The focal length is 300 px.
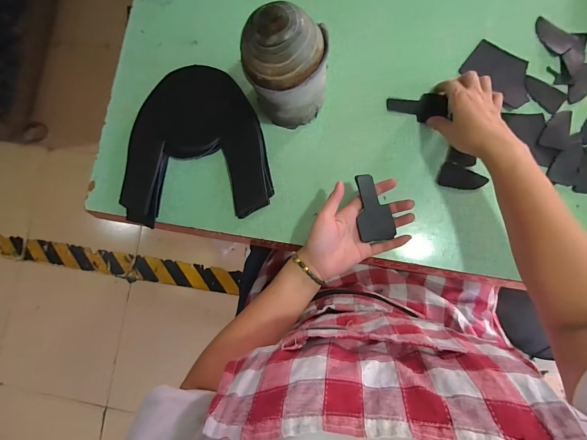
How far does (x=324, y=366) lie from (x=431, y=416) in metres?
0.08

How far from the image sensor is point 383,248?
41.1 centimetres

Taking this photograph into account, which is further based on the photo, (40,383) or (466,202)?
(40,383)

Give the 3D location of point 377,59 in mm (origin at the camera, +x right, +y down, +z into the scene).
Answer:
(135, -258, 483)

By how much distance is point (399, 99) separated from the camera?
0.47m

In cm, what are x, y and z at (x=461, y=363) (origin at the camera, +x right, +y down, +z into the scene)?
(13.1, 11.2, 23.3)

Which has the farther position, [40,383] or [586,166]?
[40,383]

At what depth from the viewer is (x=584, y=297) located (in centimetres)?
29.8

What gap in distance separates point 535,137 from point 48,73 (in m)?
1.73

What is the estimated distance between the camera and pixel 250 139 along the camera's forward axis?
0.47m

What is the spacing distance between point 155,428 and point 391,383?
0.696ft

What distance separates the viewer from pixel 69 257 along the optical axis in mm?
1245

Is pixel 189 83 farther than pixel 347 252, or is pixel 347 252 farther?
pixel 189 83

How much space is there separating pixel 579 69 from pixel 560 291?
1.167 feet

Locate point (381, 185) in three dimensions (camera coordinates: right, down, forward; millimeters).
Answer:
(119, -47, 407)

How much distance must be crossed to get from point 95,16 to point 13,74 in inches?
19.57

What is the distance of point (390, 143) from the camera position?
46.6cm

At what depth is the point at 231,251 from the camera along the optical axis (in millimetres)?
1216

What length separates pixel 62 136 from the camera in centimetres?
135.3

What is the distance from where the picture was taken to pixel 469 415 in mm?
187

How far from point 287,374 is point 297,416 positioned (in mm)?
35

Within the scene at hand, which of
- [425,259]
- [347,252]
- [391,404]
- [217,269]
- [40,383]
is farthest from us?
[40,383]

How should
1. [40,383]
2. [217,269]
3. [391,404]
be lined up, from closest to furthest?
[391,404] → [217,269] → [40,383]
